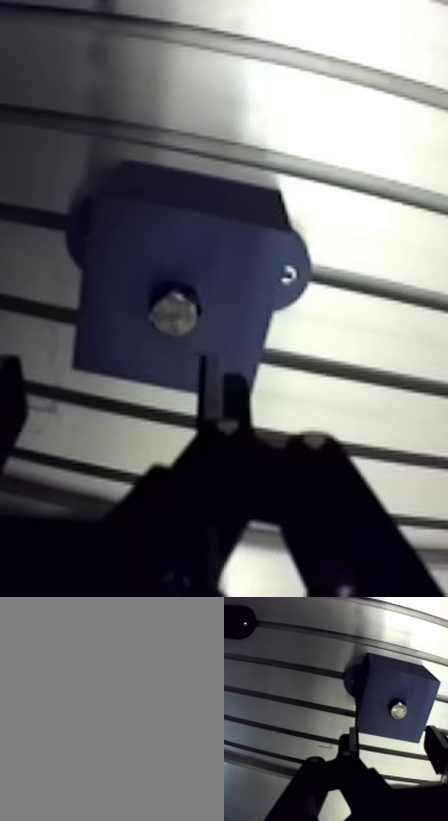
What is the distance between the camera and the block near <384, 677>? Close to 8.6 inches.
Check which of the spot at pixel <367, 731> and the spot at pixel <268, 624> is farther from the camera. The more distant is the spot at pixel <268, 624>.
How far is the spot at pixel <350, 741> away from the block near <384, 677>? About 3.7 inches, straight-line.
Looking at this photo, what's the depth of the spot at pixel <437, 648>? Its depth is about 10.4 inches.
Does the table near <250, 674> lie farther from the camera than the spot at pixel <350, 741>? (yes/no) yes
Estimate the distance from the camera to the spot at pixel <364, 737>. Somewhere near 12.9 inches.
